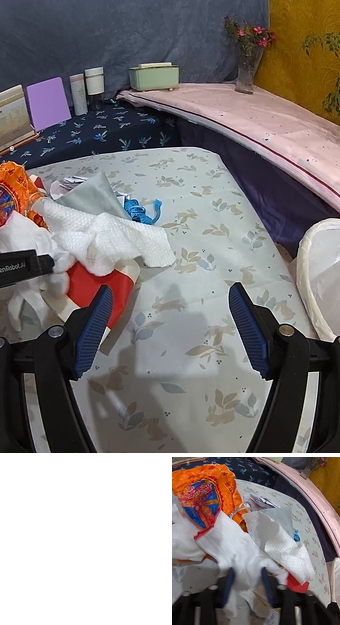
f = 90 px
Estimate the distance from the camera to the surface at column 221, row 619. 94 millimetres
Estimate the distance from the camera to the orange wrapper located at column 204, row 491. 90 millimetres
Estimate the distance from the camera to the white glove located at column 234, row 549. 114 millimetres
